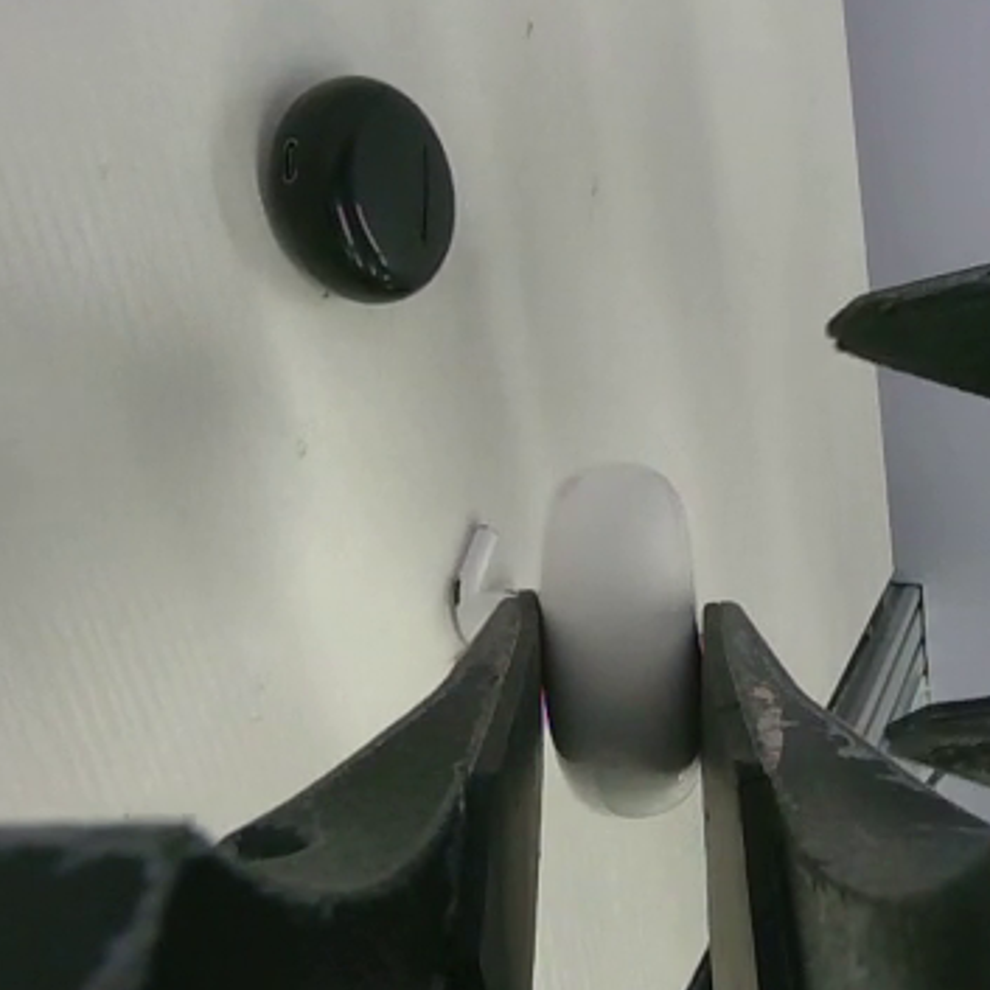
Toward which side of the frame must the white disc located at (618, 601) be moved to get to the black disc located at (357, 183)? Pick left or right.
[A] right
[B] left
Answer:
[B]
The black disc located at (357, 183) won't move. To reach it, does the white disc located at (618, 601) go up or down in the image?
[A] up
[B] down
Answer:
[A]
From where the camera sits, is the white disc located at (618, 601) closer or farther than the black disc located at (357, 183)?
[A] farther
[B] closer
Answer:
[B]
